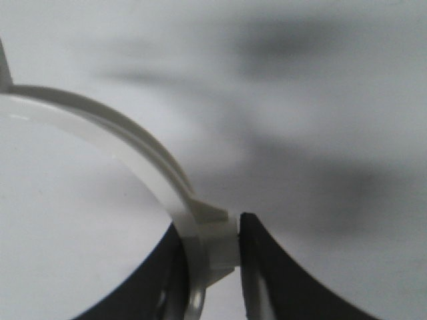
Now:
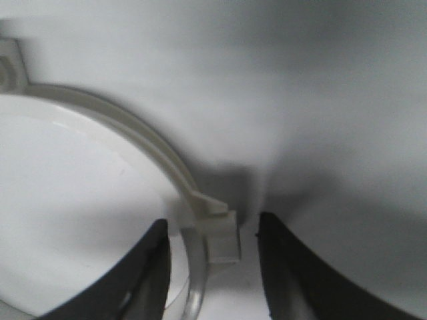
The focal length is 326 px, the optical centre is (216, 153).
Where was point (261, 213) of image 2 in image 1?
on the gripper
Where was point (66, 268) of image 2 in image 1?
out of view
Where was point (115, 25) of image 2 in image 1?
out of view
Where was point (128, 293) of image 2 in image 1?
on the gripper
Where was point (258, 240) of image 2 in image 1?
on the gripper
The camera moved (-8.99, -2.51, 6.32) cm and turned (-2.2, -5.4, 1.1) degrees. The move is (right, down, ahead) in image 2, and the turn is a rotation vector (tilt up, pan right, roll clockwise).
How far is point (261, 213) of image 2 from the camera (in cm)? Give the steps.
Match in image 1: it moves with the camera, so can't triangulate
Depth ≈ 11.6 cm
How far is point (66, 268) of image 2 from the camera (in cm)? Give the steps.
Match in image 1: out of view, so can't triangulate
Depth ≈ 12.8 cm
